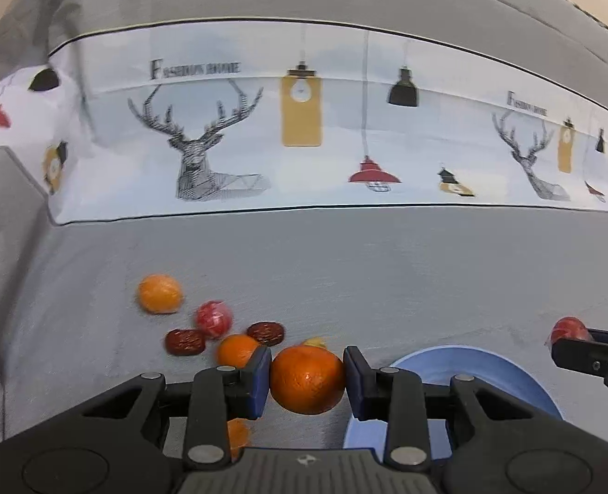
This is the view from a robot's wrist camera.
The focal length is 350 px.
Of the orange seen at (306, 380) and the spot at pixel (248, 37), the one in front from the camera's view is the orange seen at (306, 380).
The spot at pixel (281, 342) has a depth from the camera of 28.1 cm.
The camera sees the spot at pixel (215, 412) at a depth of 7.6 cm.
The camera depth at the spot at pixel (502, 352) is 28.6 cm.
The spot at pixel (427, 85) sits 50.6 cm from the camera.
The spot at pixel (416, 97) sits 51.0 cm from the camera.
Between the spot at pixel (215, 412) and the orange seen at (306, 380), the distance is 5.8 cm.
